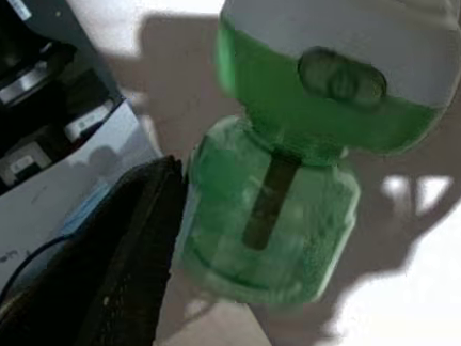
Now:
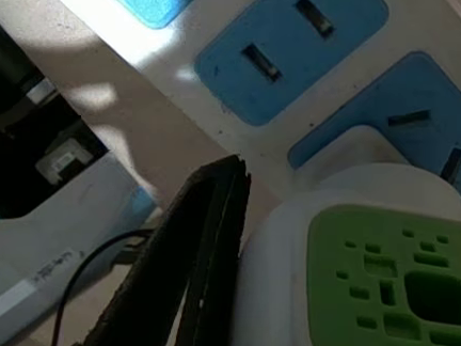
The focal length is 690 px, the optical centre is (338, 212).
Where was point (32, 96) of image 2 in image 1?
[2, 95]
